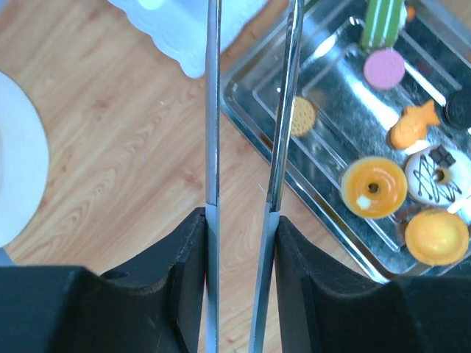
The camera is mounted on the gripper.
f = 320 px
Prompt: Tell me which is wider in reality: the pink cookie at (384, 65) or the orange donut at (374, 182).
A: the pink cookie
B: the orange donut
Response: B

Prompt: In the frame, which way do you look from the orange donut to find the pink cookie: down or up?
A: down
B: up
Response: B

